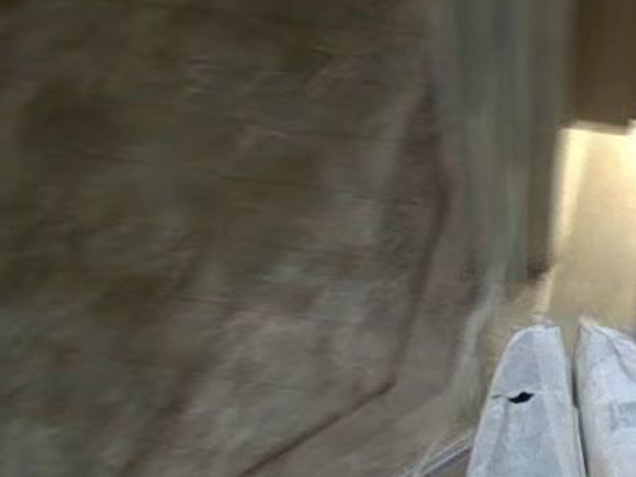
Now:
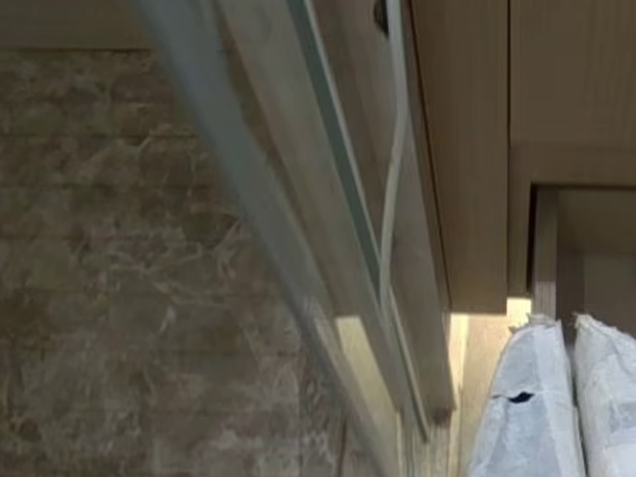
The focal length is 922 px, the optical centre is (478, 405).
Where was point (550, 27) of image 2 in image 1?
out of view
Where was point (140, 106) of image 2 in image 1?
out of view
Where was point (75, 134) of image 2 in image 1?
out of view
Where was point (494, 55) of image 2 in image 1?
out of view
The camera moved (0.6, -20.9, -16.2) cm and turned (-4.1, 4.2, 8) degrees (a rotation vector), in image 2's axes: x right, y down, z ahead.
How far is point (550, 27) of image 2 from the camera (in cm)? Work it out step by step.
In image 1: out of view, so can't triangulate
Depth by eye ≈ 55.3 cm
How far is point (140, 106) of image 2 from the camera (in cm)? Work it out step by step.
In image 1: out of view, so can't triangulate
Depth by eye ≈ 123.2 cm
